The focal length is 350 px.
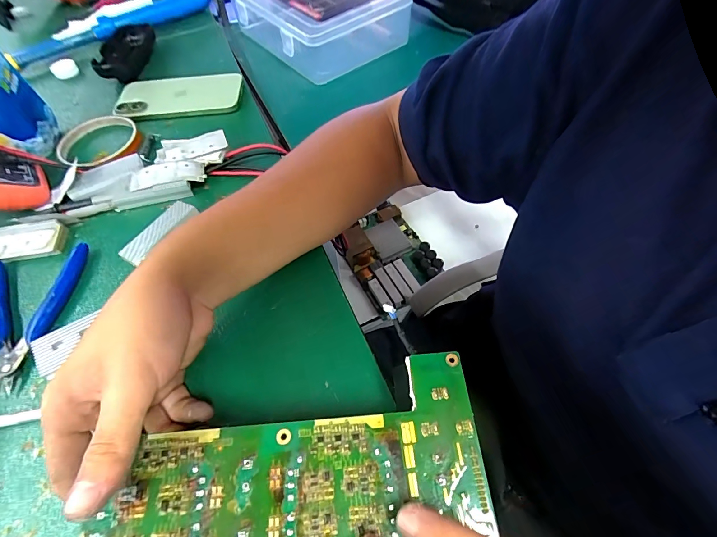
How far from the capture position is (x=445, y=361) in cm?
20.4

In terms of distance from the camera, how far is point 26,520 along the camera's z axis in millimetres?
209

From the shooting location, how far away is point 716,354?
169mm

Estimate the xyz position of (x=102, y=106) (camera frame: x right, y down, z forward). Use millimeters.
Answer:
(-318, -201, 435)

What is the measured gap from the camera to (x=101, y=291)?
29.4cm

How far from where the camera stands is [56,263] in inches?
12.35

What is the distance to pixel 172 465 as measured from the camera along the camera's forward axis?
17.8 cm

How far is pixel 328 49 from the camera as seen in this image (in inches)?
16.98

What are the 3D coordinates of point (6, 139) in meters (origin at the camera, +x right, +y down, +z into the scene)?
(-0.350, -0.129, 0.349)

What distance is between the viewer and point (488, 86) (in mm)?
233

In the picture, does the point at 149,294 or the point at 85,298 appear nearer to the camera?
the point at 149,294

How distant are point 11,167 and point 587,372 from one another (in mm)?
537

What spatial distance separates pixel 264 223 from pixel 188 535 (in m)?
0.18

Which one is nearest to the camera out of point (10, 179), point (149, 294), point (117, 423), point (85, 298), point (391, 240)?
point (117, 423)

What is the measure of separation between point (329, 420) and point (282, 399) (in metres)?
0.06

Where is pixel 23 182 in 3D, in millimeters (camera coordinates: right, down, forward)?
(-315, -81, 329)

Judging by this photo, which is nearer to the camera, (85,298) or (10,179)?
(85,298)

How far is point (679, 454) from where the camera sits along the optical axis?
0.22 m

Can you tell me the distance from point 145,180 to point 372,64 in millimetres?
330

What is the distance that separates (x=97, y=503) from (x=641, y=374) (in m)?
0.29

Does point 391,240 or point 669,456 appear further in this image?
point 391,240

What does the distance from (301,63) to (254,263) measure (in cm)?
33.6

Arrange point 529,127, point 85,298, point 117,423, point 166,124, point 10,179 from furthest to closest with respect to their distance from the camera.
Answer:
point 166,124
point 10,179
point 85,298
point 529,127
point 117,423
